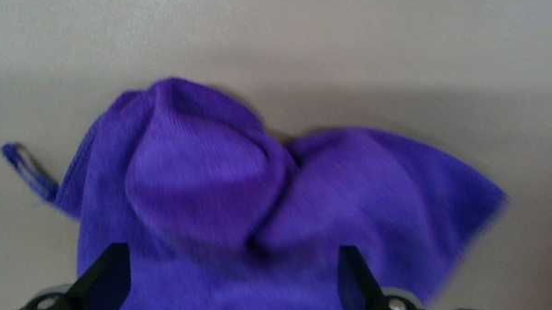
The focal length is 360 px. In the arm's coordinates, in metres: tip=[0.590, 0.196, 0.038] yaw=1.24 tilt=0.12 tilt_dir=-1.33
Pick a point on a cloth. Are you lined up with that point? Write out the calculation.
Cloth: pixel (235, 218)
Where the gripper would land: (241, 238)
Error right in the image ≈ -0.004 m
Error up in the image ≈ 0.010 m
Image right, in the arm's axes = (cos(yaw), sin(yaw)) = (cos(1.24), sin(1.24)) = (0.325, 0.946)
Image up, in the arm's axes = (-sin(yaw), cos(yaw)) = (-0.946, 0.325)
Move = error right × image right + error up × image up = -0.004 × (0.325, 0.946) + 0.010 × (-0.946, 0.325) = (-0.011, -0.001) m
Goal = tip + move = (0.590, 0.196) + (-0.011, -0.001) = (0.579, 0.195) m
Length of the move = √((-0.011)² + (-0.001)²) = 0.011 m
Lined up (within 0.02 m)? 0.011 < 0.02, so yes
